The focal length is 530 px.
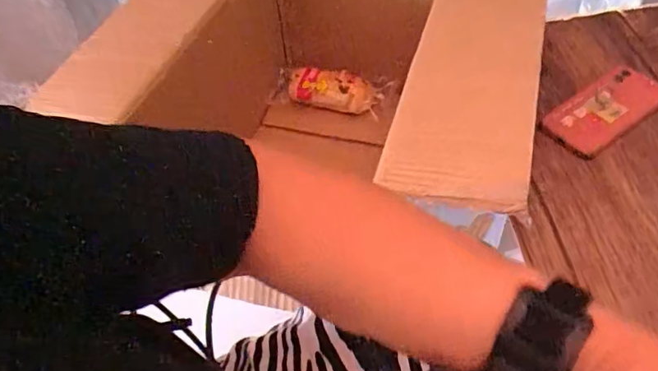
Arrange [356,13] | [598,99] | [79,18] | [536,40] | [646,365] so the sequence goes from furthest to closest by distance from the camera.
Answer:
[79,18] → [356,13] → [598,99] → [536,40] → [646,365]

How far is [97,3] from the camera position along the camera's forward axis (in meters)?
1.14

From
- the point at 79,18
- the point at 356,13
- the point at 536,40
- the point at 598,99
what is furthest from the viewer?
the point at 79,18

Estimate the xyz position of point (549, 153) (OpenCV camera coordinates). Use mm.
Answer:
(254, -37, 594)

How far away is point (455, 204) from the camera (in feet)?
1.50

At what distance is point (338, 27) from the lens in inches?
33.45

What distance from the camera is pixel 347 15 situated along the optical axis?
0.82 meters

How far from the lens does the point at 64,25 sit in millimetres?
1128

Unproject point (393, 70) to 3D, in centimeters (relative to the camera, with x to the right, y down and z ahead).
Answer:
(10.7, -19.0, 85.6)

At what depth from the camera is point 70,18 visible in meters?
1.12

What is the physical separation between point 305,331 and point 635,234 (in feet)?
1.15

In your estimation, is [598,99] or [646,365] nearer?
[646,365]

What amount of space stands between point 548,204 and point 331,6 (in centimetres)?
45.9

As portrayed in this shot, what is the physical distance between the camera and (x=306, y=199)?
306 millimetres

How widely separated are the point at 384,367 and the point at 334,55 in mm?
615

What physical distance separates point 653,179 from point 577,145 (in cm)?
8.6

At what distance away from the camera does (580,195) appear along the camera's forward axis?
564mm

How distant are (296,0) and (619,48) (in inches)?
18.77

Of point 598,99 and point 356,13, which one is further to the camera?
point 356,13

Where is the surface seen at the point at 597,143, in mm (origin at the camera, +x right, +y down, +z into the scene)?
(312, -49, 596)

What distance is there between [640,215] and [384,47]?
0.47m

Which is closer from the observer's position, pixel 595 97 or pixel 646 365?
pixel 646 365

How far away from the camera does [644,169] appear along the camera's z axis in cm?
57.0
